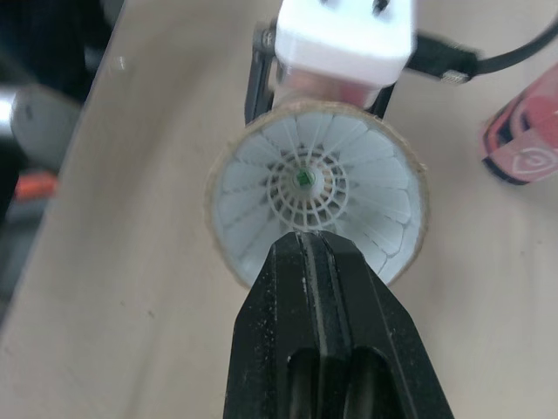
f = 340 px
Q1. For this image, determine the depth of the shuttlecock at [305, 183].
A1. approx. 153 mm

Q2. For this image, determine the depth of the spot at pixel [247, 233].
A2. approx. 132 mm

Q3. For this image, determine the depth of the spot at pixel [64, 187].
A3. approx. 227 mm

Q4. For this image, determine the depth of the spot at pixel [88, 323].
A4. approx. 202 mm

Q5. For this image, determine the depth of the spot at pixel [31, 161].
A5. approx. 275 mm

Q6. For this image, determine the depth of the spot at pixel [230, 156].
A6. approx. 116 mm

